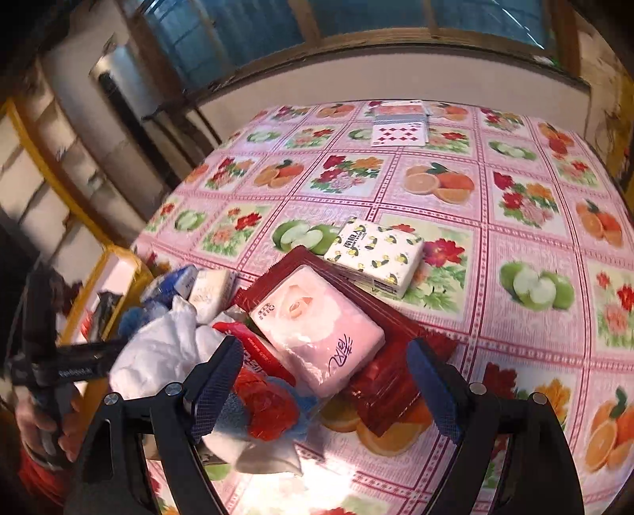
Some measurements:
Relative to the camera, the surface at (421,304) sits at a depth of 18.8 cm.
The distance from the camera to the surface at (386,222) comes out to 24.6 cm.
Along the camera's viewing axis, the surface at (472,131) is 30.8 cm out.
